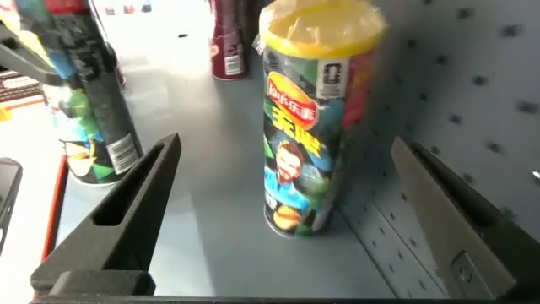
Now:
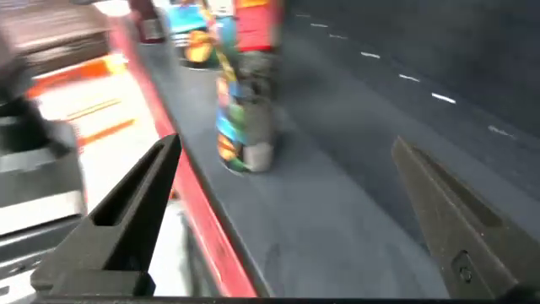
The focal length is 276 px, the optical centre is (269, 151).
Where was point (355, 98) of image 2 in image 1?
hidden
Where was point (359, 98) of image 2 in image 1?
hidden
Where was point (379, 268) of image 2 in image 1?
out of view
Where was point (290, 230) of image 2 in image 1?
out of view
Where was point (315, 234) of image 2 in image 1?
out of view
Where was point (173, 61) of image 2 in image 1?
hidden
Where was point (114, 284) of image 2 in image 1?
on the gripper
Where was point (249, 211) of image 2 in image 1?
out of view
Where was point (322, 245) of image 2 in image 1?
out of view
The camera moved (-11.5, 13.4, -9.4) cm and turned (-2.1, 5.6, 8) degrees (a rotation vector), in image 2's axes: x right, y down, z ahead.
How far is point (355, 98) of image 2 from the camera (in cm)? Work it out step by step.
In image 1: hidden, so can't triangulate
Depth ≈ 42.4 cm
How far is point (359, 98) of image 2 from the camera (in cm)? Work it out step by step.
In image 1: hidden, so can't triangulate
Depth ≈ 42.4 cm
